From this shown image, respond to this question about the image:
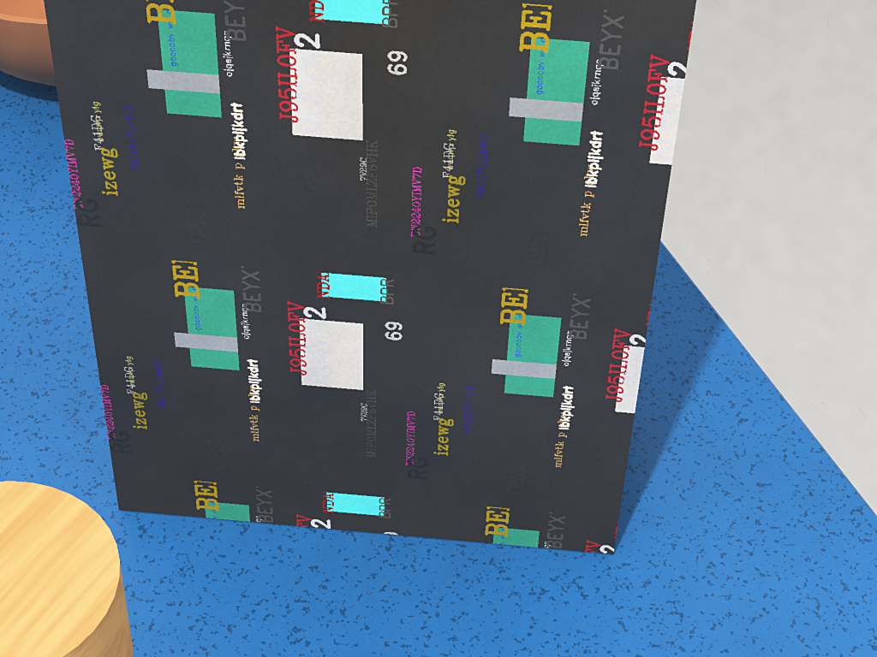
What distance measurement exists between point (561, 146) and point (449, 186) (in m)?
0.029

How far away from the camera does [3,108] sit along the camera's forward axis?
2.146 feet

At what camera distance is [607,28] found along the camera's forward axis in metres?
0.387

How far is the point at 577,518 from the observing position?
49.9cm

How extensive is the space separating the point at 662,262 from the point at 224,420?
7.24 inches

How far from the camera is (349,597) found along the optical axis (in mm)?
496

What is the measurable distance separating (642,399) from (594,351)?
10.5cm

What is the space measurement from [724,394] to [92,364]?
0.198 metres

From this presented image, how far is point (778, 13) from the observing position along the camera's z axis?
2.255 metres

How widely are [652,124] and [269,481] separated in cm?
16.3

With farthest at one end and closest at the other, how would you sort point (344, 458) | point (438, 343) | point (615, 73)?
point (344, 458) > point (438, 343) > point (615, 73)

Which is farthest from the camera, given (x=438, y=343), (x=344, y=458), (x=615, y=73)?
(x=344, y=458)

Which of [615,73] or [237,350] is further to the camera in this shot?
[237,350]

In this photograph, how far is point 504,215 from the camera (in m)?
0.426

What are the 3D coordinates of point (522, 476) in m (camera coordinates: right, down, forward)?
(0.023, 0.041, 0.489)

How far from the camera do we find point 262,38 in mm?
397

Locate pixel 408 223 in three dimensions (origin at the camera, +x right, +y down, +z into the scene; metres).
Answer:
(-0.007, -0.025, 0.431)

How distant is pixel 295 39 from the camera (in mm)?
397

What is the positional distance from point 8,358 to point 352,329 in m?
0.154

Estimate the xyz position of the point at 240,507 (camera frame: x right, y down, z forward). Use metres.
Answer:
(-0.057, 0.051, 0.510)

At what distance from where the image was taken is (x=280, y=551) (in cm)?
50.7
